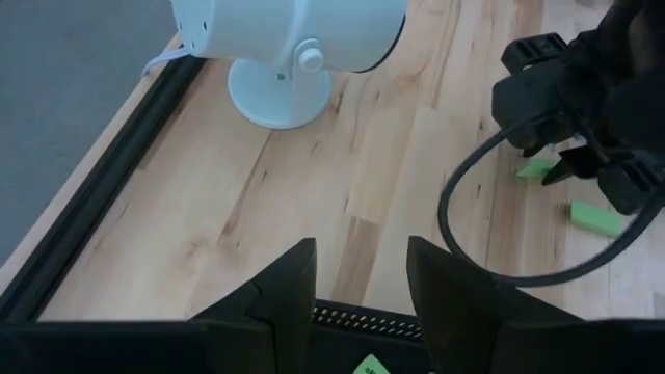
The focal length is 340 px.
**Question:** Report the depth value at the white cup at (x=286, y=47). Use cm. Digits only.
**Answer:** 22

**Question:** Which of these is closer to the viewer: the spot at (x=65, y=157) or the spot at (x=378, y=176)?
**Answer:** spot at (x=378, y=176)

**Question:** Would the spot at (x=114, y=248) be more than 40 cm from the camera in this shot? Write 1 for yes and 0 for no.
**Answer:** 0

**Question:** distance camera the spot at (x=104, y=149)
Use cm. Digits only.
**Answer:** 29

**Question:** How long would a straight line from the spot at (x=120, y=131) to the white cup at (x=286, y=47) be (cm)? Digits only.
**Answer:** 18

